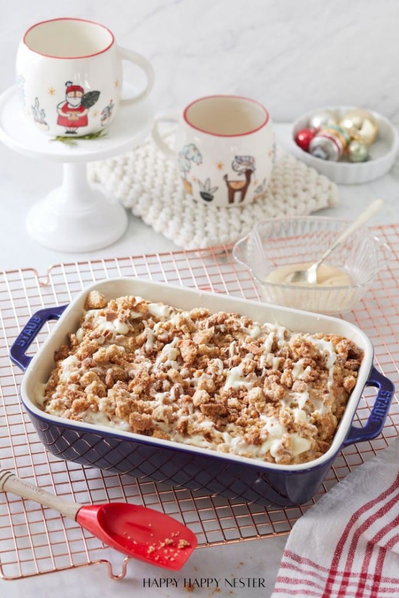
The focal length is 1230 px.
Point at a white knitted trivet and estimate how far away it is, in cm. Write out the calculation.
Location: (205, 219)
Edges: (90, 176), (336, 203)
Apparent span = √((336 - 90)² + (203 - 176)²) = 247 px
True span ≈ 24.3 cm
Distance = focal length · true span / apparent span = 1230 · 24.3 / 247 = 121.0 cm
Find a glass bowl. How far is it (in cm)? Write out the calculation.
Location: (309, 249)
Edges: (232, 251), (382, 267)
Apparent span = √((382 - 232)² + (267 - 251)²) = 151 px
True span ≈ 13.7 cm
Distance = focal length · true span / apparent span = 1230 · 13.7 / 151 = 111.6 cm
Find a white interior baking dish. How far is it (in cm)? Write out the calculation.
Location: (177, 454)
Edges: (22, 382), (378, 430)
Apparent span = √((378 - 22)² + (430 - 382)²) = 359 px
True span ≈ 25.9 cm
Distance = focal length · true span / apparent span = 1230 · 25.9 / 359 = 88.7 cm
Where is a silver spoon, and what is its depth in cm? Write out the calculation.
Location: (313, 268)
Edges: (287, 281), (382, 200)
Apparent span = √((382 - 287)² + (281 - 200)²) = 125 px
True span ≈ 11.1 cm
Distance = focal length · true span / apparent span = 1230 · 11.1 / 125 = 109.2 cm
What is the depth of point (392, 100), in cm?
138.7
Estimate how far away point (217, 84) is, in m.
1.341
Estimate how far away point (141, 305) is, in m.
0.965
